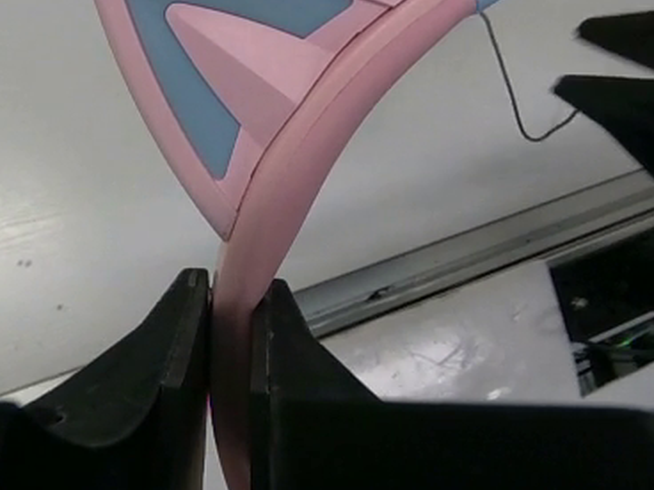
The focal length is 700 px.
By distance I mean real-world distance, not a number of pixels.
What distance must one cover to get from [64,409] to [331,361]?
0.036 meters

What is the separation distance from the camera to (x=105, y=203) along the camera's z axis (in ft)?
1.656

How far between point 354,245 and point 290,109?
1.534 feet

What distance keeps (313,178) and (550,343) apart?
55.8cm

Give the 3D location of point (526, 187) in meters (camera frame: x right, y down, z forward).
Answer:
(0.177, -0.052, 0.641)

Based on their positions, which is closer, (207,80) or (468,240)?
(207,80)

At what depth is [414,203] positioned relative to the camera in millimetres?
599

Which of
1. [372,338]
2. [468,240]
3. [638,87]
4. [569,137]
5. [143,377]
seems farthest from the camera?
[569,137]

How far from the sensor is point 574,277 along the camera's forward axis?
2.107ft

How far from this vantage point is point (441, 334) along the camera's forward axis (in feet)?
1.947

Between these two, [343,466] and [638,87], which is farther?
[638,87]

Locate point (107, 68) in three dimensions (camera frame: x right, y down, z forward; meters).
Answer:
(-0.166, -0.134, 0.509)

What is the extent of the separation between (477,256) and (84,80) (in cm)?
35.7

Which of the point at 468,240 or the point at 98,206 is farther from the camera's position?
the point at 468,240

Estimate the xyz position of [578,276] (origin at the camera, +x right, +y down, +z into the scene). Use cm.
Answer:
(22.2, 2.7, 64.4)

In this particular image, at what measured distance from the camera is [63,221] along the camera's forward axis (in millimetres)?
493

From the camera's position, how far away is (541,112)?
2.136 feet

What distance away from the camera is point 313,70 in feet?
0.359

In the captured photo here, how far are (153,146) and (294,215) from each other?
16.77 inches

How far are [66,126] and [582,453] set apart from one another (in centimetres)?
51.4

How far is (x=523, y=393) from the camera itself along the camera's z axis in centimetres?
61.1

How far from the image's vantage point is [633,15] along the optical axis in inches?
12.67

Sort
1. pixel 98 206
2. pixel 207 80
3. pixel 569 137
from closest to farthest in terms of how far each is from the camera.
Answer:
pixel 207 80, pixel 98 206, pixel 569 137
